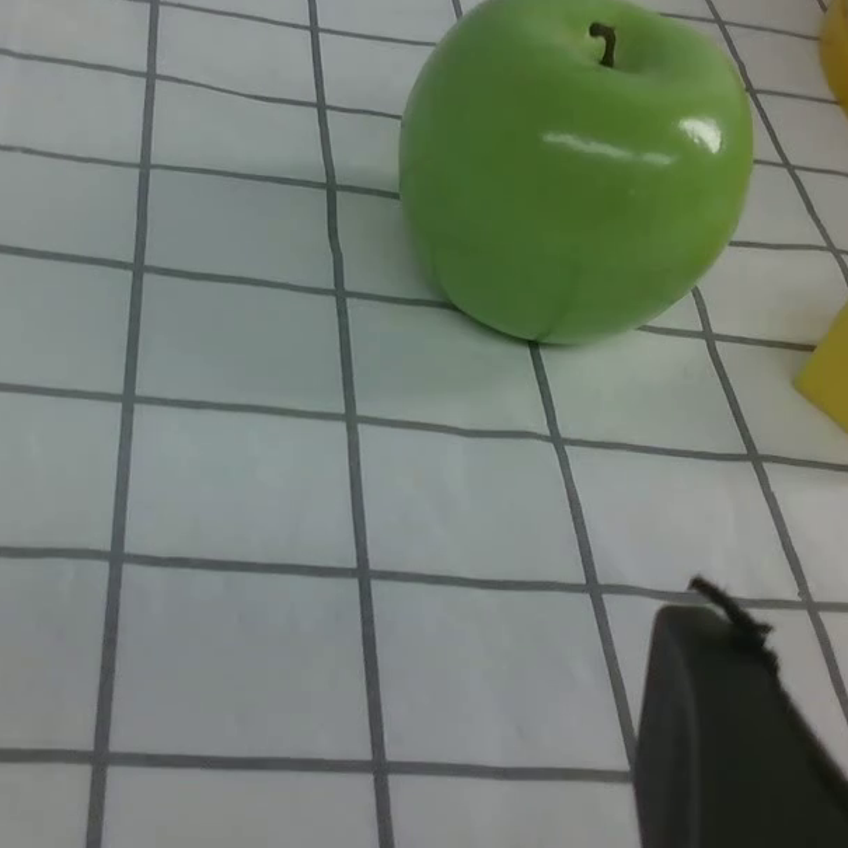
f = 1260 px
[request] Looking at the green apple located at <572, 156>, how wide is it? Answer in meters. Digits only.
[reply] 0.076
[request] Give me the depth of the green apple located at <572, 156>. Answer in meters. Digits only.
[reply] 0.255
